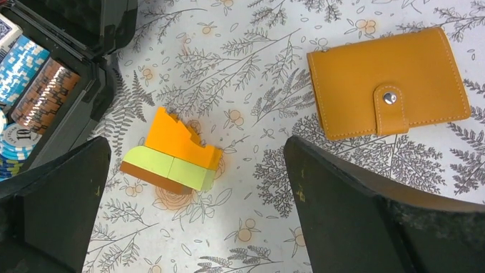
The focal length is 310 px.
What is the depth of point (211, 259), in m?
0.270
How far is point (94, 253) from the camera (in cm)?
30.4
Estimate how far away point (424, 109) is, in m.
0.234
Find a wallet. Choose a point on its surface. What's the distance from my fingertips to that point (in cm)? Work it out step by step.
Where the fingertips would meet: pixel (196, 143), depth: about 14.9 cm
Wallet: pixel (389, 88), depth: about 24.1 cm
Ahead = object depth - fingertip depth = 24.1 - 14.9 = 9.2 cm
Right of the fingertips: about 15.2 cm
Down from the fingertips: about -3.1 cm
Total distance = sqrt(ahead^2 + right^2 + down^2) = sqrt(9.2^2 + 15.2^2 + (-3.1)^2) = 18.0 cm
